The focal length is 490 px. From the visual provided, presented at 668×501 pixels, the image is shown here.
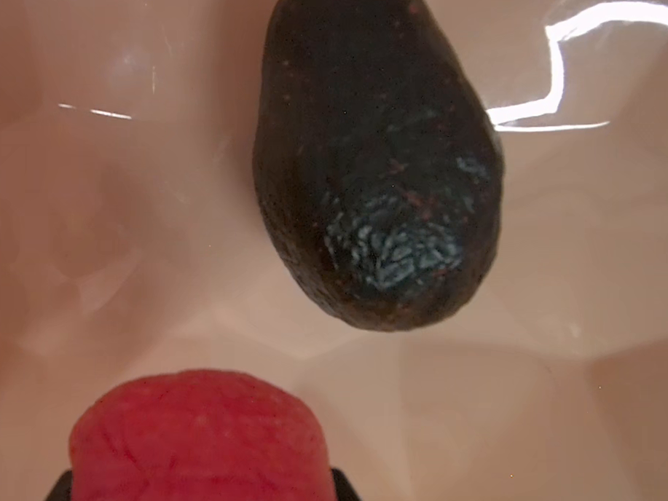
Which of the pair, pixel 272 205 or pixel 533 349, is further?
pixel 533 349

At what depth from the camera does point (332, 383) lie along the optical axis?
179mm

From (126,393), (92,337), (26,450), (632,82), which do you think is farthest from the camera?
(632,82)

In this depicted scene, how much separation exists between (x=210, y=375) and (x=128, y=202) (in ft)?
0.235

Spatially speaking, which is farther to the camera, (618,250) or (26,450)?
(618,250)

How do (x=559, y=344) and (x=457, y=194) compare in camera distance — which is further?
(x=559, y=344)

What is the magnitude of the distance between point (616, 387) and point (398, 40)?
0.127 metres

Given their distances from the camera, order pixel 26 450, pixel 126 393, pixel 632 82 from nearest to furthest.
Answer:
1. pixel 126 393
2. pixel 26 450
3. pixel 632 82

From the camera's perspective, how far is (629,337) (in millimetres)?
187

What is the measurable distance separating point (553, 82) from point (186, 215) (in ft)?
0.392

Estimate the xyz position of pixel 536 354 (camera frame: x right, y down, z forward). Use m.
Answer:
(0.062, 0.031, 0.190)

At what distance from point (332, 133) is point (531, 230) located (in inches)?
3.57

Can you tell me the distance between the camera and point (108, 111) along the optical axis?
12.8 cm

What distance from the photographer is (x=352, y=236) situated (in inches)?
4.99

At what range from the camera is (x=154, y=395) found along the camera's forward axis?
0.084 m

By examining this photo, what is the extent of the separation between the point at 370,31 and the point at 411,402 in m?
0.117

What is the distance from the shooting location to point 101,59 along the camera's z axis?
0.401ft

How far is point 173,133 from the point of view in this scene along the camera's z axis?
14.1 centimetres

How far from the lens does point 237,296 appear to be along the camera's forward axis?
0.163 meters

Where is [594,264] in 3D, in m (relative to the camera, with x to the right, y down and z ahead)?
(0.078, 0.003, 0.186)

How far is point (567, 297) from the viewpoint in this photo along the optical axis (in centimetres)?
18.9

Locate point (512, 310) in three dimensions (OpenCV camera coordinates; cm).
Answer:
(5.5, 1.8, 18.9)

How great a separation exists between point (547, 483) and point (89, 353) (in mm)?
146
